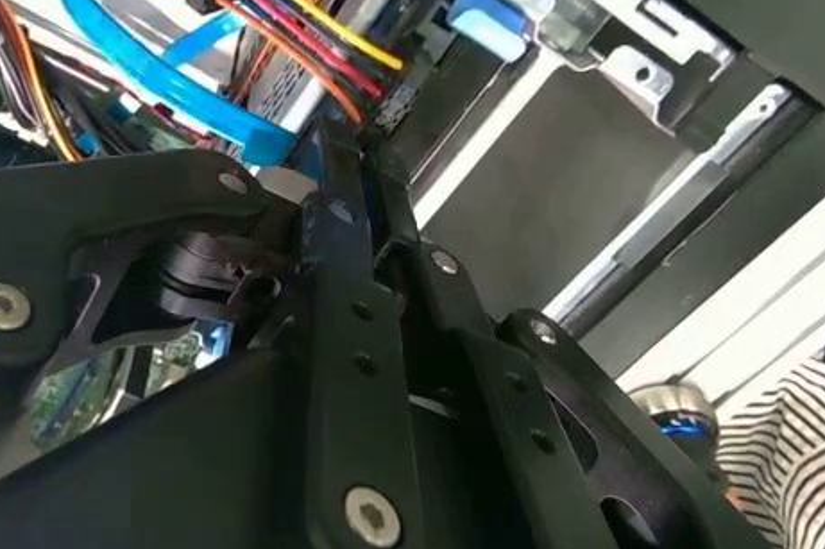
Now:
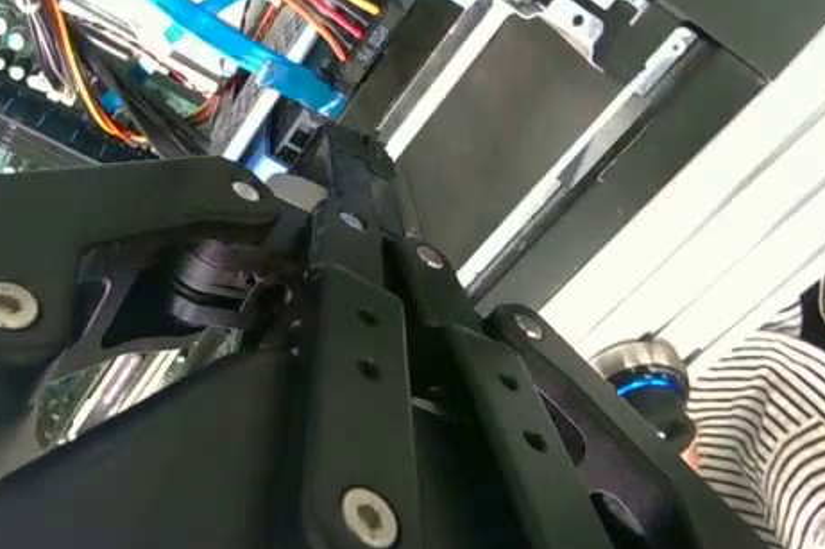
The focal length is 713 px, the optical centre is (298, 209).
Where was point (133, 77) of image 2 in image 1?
[112, 117]
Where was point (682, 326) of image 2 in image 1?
[712, 367]
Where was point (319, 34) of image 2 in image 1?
[326, 91]
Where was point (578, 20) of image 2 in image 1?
[644, 73]
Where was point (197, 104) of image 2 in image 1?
[188, 142]
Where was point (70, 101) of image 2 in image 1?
[43, 141]
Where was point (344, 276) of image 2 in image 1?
on the gripper
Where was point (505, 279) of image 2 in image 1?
hidden
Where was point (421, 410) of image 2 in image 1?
on the gripper
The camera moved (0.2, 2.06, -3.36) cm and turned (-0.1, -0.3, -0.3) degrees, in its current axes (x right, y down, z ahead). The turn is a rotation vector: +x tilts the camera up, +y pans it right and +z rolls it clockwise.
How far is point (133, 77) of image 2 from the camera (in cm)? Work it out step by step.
Match in image 1: (112, 117)
Lens distortion: small
Corrected for the turn = (112, 117) rotated by (0.1, 0.3, 0.3) degrees = (116, 115)
Shift in y = 115 - 77 = 38 px
Pixels from centre = 115 - 209 = -94 px
Depth = (focal length · move down - pixels from centre · move ahead) / shift = (713 · 2.06 - (-94) · (-3.36)) / 38 = (1468.78 - 315.84) / 38 = 1152.94 / 38 = 30.3 cm
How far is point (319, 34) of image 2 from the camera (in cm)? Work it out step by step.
Match in image 1: (326, 91)
Lens distortion: small
Corrected for the turn = (326, 91) rotated by (0.1, 0.3, 0.3) degrees = (330, 90)
Shift in y = 90 - 34 = 56 px
Pixels from centre = 90 - 209 = -119 px
Depth = (focal length · move down - pixels from centre · move ahead) / shift = (713 · 2.06 - (-119) · (-3.36)) / 56 = (1468.78 - 399.84) / 56 = 1068.94 / 56 = 19.1 cm
